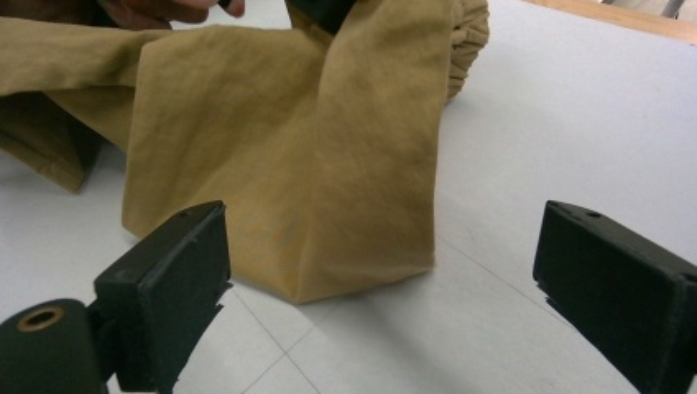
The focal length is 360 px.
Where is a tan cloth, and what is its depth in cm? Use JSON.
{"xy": [272, 120], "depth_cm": 17.9}
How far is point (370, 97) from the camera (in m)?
0.123
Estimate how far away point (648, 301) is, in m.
0.063
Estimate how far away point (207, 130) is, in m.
0.180
